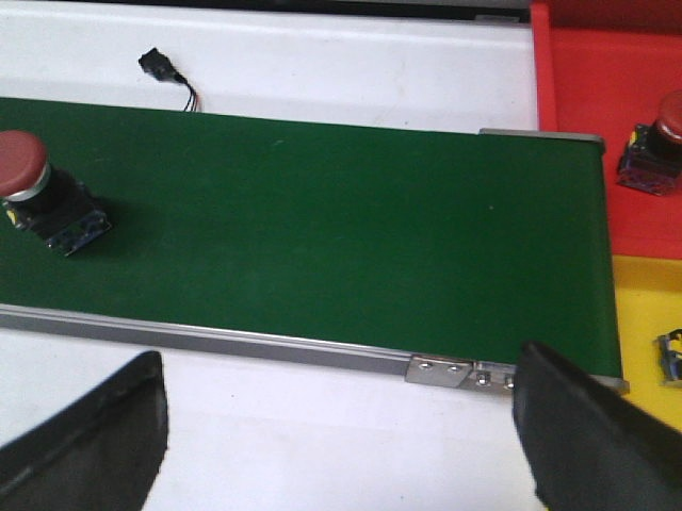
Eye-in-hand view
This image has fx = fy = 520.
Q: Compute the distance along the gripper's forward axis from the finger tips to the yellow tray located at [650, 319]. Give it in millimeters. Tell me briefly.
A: 214 millimeters more.
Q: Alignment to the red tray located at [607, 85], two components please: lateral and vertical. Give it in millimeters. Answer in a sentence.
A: The offset is 215 millimeters to the right and 40 millimeters up.
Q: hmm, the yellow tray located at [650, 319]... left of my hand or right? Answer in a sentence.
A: For the yellow tray located at [650, 319], it's right.
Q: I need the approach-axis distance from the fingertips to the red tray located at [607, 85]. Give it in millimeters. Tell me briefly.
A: About 354 millimeters.
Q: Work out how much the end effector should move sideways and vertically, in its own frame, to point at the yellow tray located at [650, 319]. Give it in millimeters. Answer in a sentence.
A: The alignment correction needed for the yellow tray located at [650, 319] in the end effector's frame is 203 millimeters to the right and 100 millimeters down.
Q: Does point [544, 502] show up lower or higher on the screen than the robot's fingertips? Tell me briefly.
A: Point [544, 502] is lower in the picture.
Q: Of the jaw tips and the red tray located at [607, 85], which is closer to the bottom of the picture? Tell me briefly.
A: The jaw tips are closer to the bottom edge than the red tray located at [607, 85].
